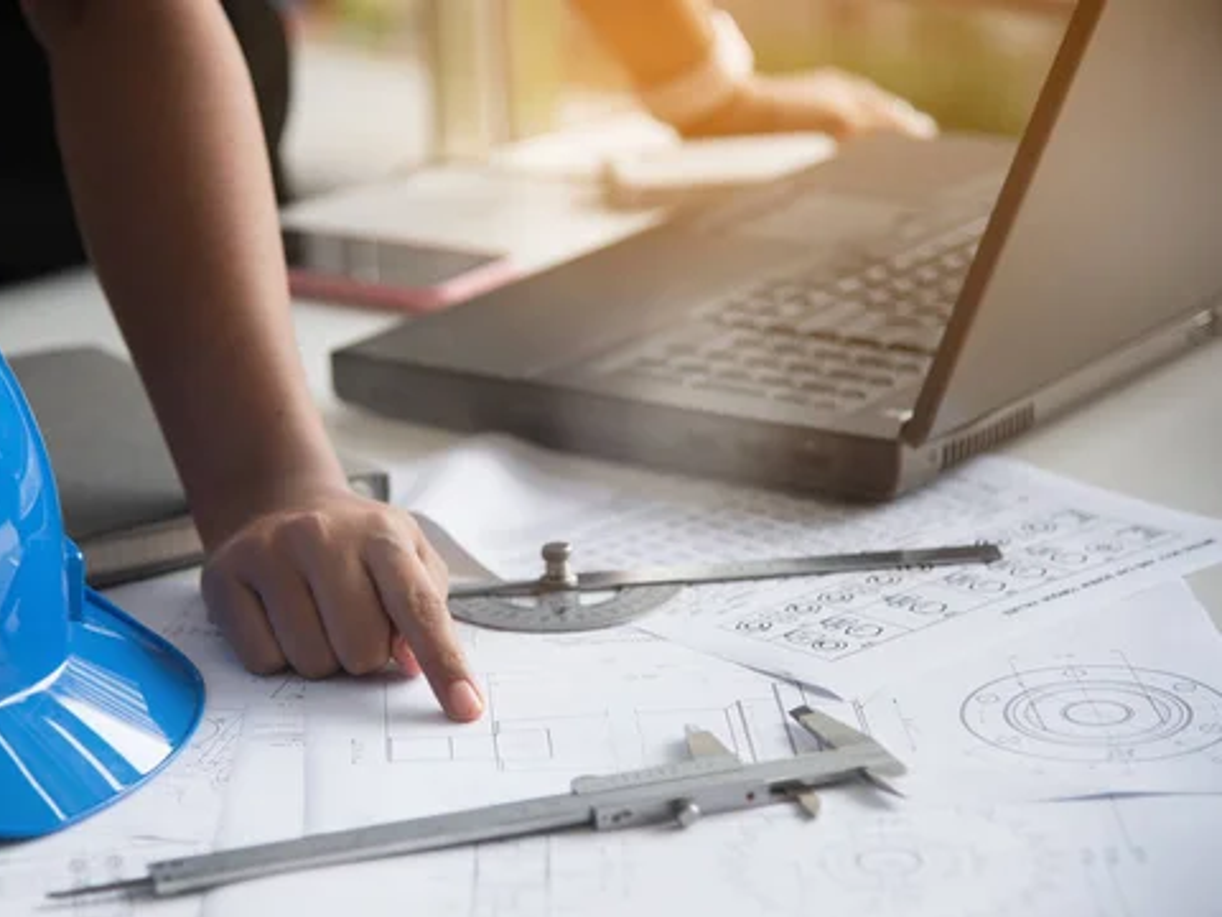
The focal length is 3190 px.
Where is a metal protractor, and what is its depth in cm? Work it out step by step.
Position in the image: (658, 584)
Edges: (449, 610), (994, 548)
Size in the image = √((994 - 449)² + (610 - 548)²) = 549 px
Actual size ≈ 16.7 cm
Depth = focal length · actual size / size in the image = 3190 · 16.7 / 549 = 97.0 cm
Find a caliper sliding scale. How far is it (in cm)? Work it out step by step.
Position in the image: (563, 808)
Edges: (52, 892), (892, 755)
Size in the image = √((892 - 52)² + (892 - 755)²) = 851 px
Actual size ≈ 22.2 cm
Depth = focal length · actual size / size in the image = 3190 · 22.2 / 851 = 83.2 cm
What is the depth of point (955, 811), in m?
0.831
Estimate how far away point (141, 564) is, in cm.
101.3
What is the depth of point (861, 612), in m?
0.950
